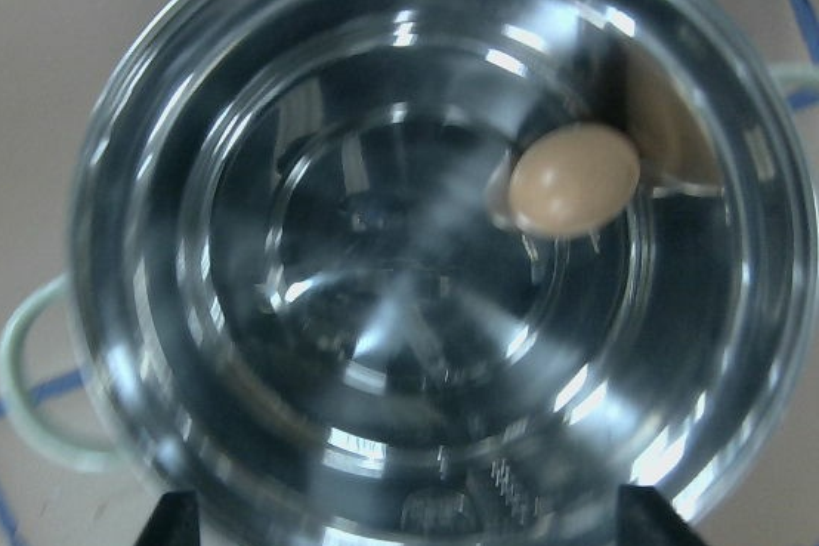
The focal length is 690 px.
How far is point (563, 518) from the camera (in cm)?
24.3
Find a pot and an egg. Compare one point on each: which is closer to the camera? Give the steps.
Pot: at (407, 395), depth ≈ 30.8 cm
Egg: at (574, 178), depth ≈ 27.1 cm
Depths: 27.1 < 30.8
Closer to the camera: egg
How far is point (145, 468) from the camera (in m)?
0.228
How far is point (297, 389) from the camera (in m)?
0.299
